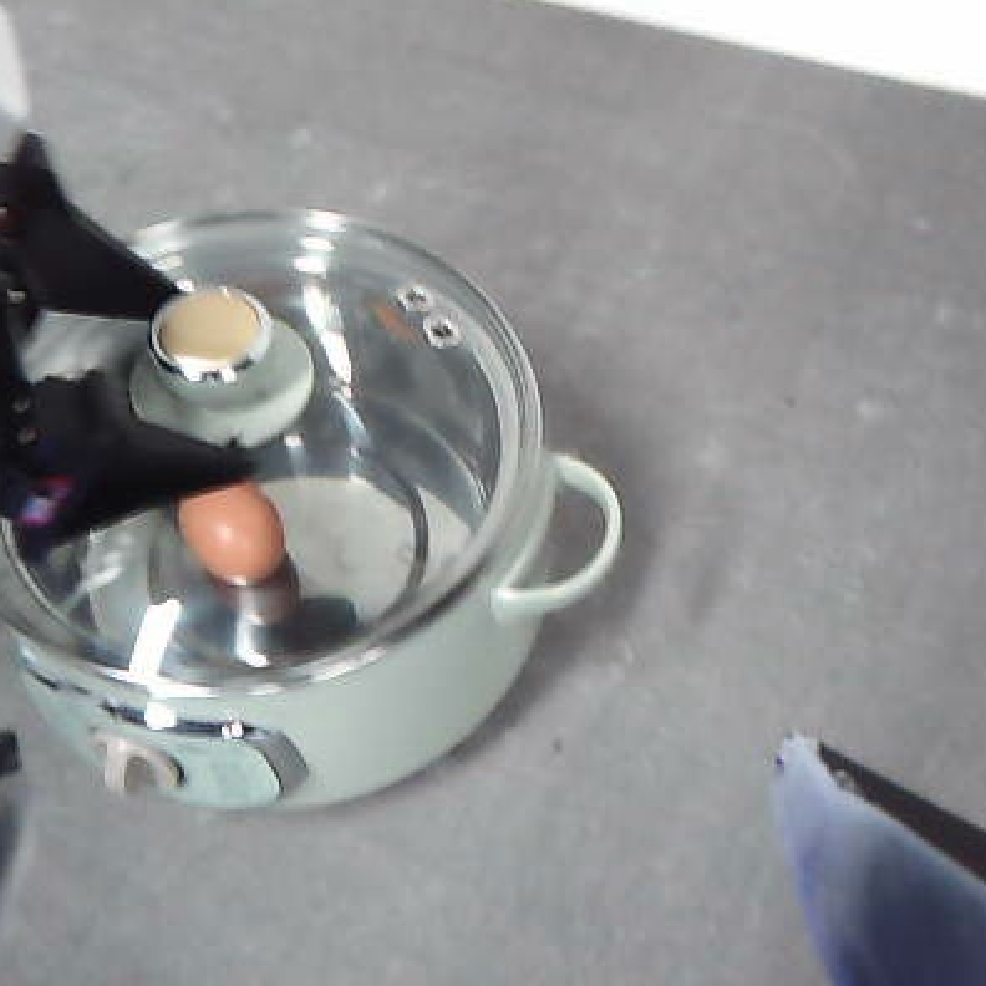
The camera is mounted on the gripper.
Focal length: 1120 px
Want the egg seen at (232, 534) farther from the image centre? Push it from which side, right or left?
Right

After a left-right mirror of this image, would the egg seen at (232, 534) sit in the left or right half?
Right

